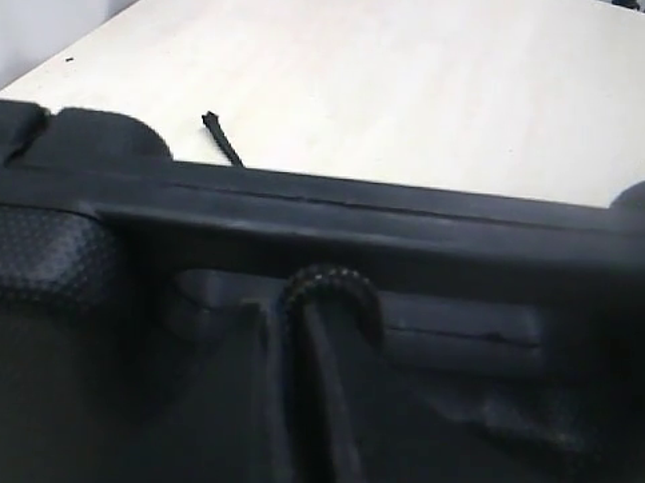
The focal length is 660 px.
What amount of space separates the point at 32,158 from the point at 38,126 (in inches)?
0.49

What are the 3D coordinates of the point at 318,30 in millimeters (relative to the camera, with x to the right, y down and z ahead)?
(-4, -209, 639)

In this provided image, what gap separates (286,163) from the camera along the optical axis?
486mm

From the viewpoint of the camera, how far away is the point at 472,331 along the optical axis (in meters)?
0.15

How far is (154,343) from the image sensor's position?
0.14 metres

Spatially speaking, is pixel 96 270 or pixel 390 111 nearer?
pixel 96 270

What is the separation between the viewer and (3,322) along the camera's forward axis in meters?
0.11

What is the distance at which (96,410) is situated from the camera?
0.13 metres

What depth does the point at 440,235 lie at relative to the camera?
119 millimetres

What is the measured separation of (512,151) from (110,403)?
18.08 inches

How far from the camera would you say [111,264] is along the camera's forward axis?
0.371 ft

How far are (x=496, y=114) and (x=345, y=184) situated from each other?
0.48 m

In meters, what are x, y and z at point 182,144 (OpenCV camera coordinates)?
(-0.106, -0.073, 0.488)

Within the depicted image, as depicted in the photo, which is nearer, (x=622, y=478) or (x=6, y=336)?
(x=6, y=336)

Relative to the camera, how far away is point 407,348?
14.9 cm

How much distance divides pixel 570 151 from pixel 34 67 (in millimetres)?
458

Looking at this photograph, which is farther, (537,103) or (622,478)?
(537,103)
